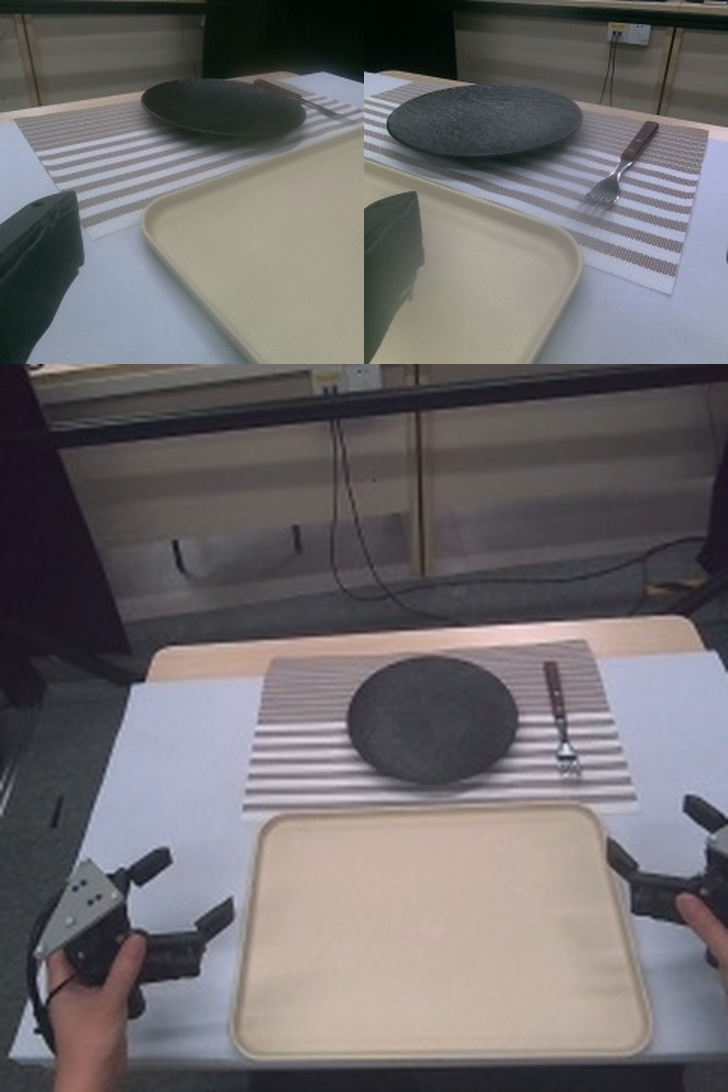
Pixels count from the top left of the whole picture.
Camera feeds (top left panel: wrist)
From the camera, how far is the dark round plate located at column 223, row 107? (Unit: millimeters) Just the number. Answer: 453
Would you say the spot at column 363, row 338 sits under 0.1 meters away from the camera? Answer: no
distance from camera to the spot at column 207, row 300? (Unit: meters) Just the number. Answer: 0.178
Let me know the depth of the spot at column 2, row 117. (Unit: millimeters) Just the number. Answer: 438
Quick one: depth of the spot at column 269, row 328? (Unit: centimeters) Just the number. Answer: 17.4
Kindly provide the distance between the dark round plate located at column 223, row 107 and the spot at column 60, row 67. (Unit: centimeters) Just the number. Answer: 123.1
